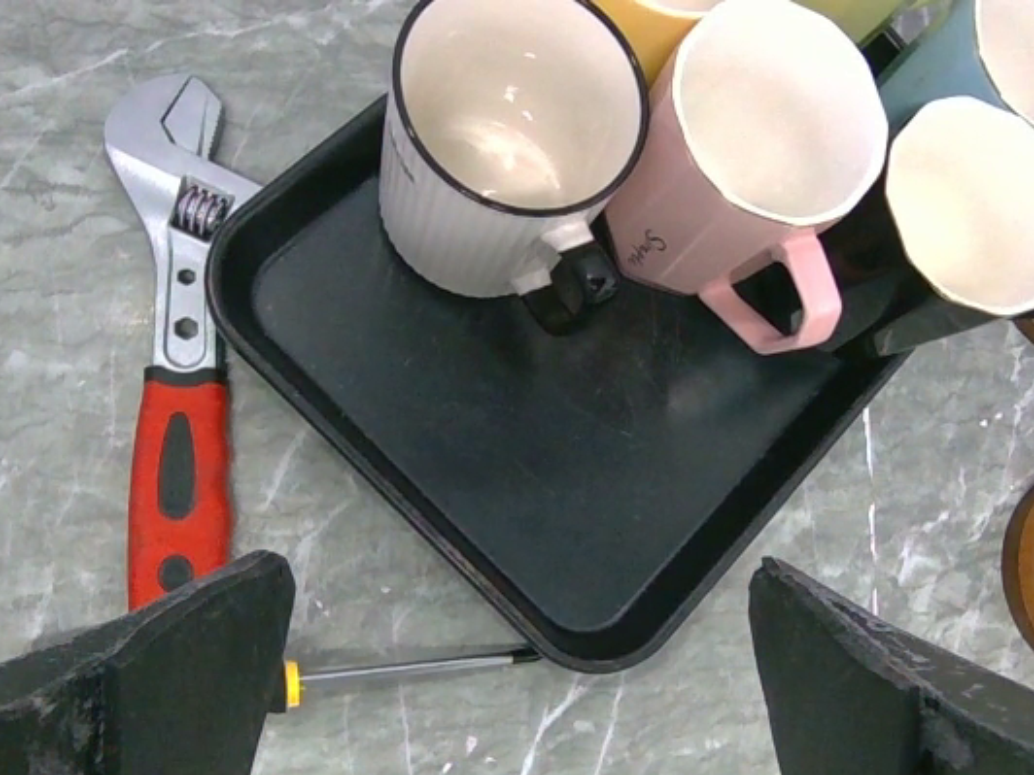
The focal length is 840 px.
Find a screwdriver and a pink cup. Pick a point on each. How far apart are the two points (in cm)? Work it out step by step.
Screwdriver: pixel (337, 678), depth ≈ 32.9 cm
Pink cup: pixel (760, 164), depth ≈ 30.0 cm
Difference in the image plane ≈ 24.9 cm
Depth difference = 32.9 - 30.0 = 2.9 cm
Distance = sqrt(difference in the image plane^2 + depth difference^2) = sqrt(24.9^2 + 2.9^2) = 25.1 cm
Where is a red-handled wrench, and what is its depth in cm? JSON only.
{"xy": [189, 193], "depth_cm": 32.9}
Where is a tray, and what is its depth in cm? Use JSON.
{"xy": [589, 457], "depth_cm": 36.9}
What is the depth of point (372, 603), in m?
0.340
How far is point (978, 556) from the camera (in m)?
0.417
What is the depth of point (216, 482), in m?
0.320
